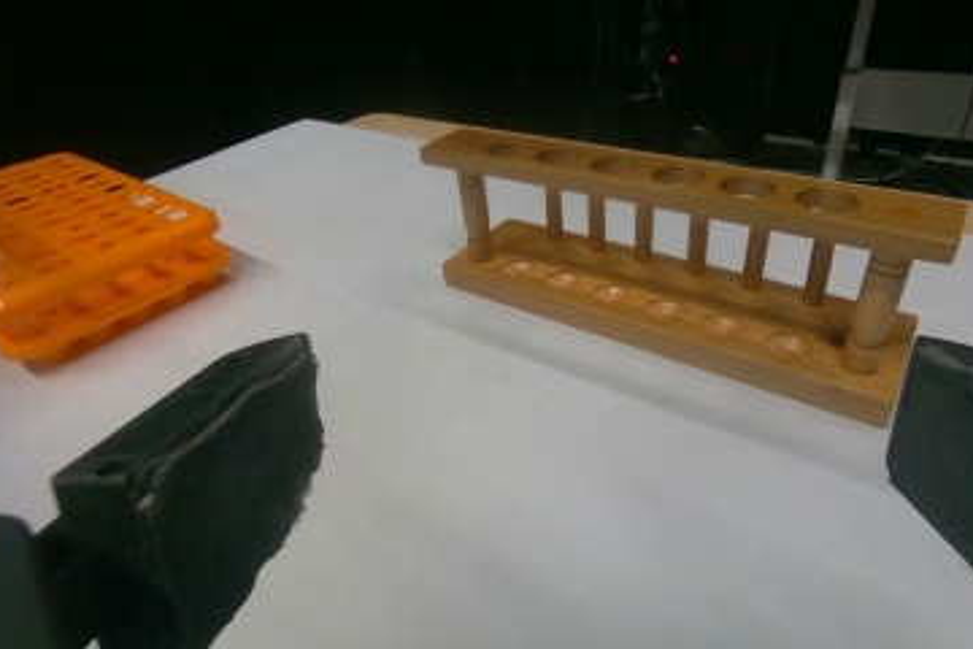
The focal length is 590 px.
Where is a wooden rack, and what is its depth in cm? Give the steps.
Pixel: (814, 344)
Edges: (666, 355), (697, 160)
Size in the image = √((697 - 666)² + (355 - 160)²) = 197 px
Real size ≈ 9.1 cm
Depth = focal length × real size / size in the image = 590 × 9.1 / 197 = 27.3 cm
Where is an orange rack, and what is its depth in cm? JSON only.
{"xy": [95, 250], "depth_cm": 33.1}
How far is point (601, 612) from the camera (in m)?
0.187
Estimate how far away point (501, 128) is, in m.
1.720
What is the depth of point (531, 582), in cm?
19.8
